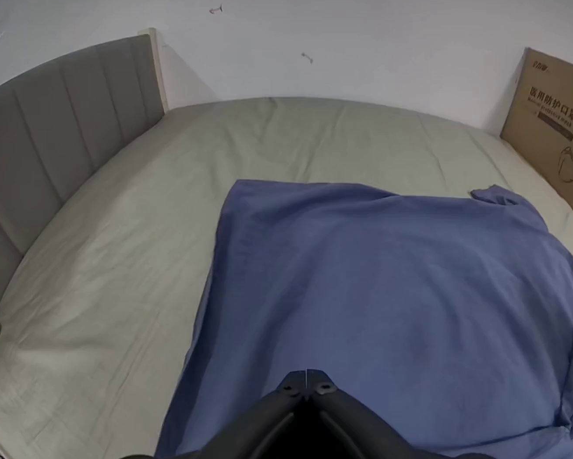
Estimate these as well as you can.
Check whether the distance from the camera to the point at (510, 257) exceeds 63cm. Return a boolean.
false

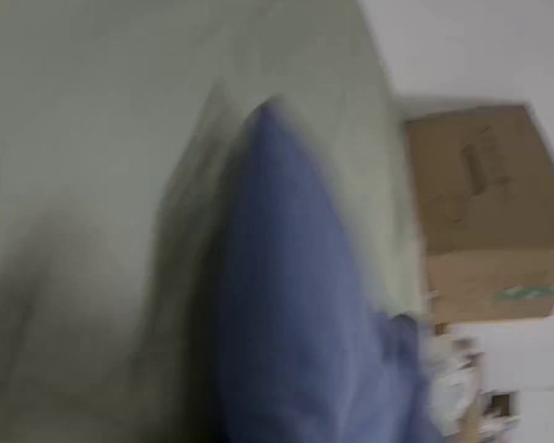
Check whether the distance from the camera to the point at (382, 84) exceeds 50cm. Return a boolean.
true

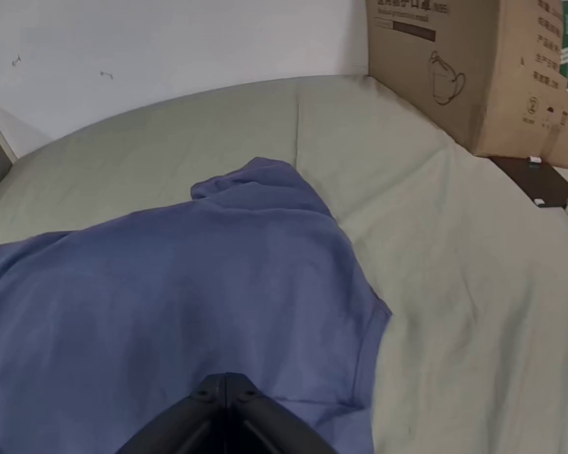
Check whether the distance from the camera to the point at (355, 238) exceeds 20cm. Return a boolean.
true

